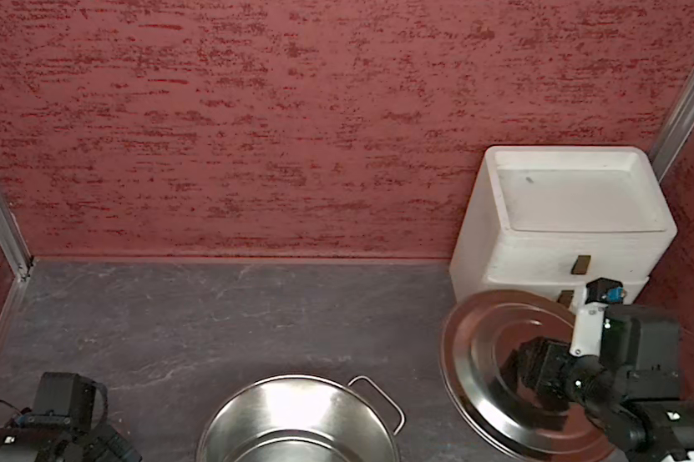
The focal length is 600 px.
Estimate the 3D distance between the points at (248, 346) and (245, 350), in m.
0.018
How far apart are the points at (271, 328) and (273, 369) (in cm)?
8.8
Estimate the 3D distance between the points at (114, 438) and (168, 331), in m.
0.381
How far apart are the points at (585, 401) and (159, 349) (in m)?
0.708
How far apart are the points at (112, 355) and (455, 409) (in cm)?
61.5
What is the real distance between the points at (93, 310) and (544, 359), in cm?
80.9
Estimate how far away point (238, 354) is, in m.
1.084
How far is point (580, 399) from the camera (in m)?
0.663
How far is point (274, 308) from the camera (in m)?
1.155
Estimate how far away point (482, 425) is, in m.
0.746
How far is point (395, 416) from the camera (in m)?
0.822
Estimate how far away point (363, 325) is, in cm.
115.0
